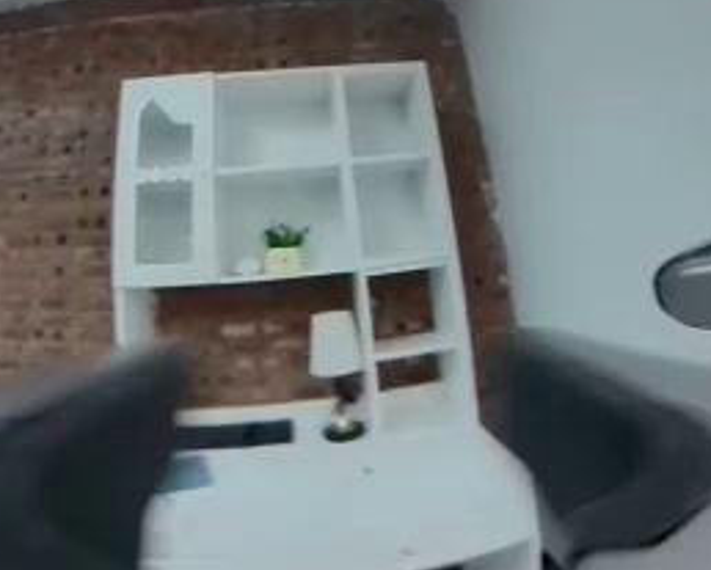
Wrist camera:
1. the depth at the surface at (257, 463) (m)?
1.16
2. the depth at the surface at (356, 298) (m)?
1.35
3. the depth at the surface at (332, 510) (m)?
0.93
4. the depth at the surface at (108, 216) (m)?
1.43
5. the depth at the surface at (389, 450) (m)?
1.20
